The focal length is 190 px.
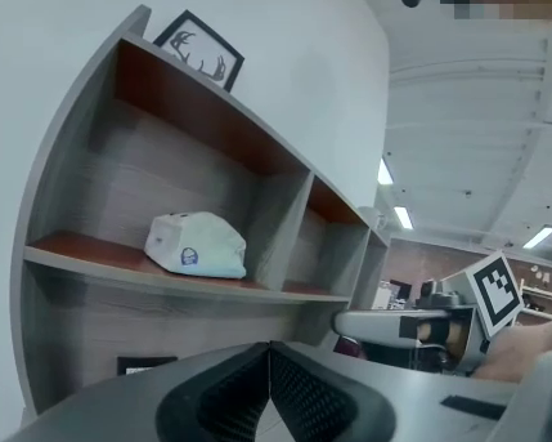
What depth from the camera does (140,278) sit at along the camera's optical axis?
158 millimetres

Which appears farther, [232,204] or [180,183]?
[232,204]

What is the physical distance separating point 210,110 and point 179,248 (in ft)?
0.576

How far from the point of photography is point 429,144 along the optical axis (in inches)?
74.10

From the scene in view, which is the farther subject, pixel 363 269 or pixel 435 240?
pixel 435 240

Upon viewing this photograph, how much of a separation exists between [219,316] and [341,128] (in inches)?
26.48

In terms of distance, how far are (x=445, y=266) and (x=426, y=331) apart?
15.746 feet

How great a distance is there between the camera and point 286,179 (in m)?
0.351

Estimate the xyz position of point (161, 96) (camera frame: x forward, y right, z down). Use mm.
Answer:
(210, -144, -165)

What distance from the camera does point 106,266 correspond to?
136 mm

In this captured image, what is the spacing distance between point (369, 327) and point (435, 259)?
188.71 inches

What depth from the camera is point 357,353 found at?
1.453ft

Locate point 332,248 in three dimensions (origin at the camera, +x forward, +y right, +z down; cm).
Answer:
(57.7, 17.3, 8.1)

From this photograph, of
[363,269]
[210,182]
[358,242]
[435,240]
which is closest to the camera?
[210,182]

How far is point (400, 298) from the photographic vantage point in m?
3.518

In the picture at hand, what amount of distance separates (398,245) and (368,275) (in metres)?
4.161

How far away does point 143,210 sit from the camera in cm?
26.4

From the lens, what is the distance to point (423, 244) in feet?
12.293

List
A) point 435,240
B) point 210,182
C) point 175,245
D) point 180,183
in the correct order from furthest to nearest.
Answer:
point 435,240, point 210,182, point 180,183, point 175,245

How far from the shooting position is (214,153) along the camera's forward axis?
1.111ft

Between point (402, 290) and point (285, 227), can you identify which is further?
point (402, 290)

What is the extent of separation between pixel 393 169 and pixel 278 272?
9.754 feet

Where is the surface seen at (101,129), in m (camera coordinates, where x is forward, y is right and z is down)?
(0.209, -0.244, -0.138)
